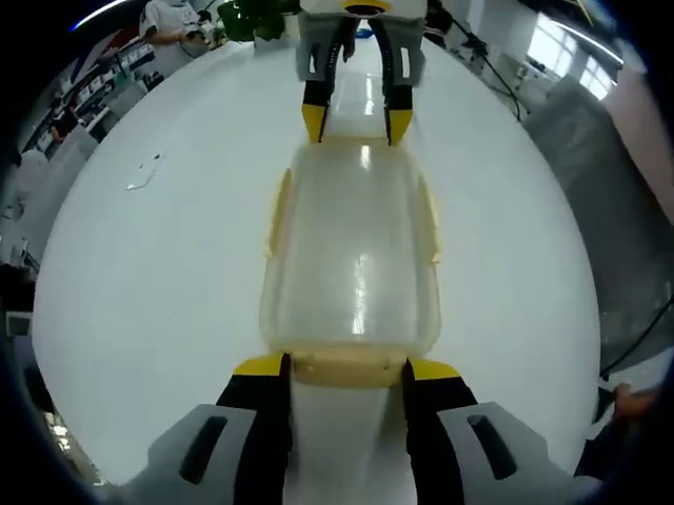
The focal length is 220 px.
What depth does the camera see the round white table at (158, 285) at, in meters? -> 0.139 meters
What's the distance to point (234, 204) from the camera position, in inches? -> 6.7 inches
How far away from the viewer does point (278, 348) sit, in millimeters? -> 124 millimeters
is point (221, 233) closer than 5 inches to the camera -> no
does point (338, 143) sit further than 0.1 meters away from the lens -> yes
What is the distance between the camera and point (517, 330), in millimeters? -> 126 millimeters
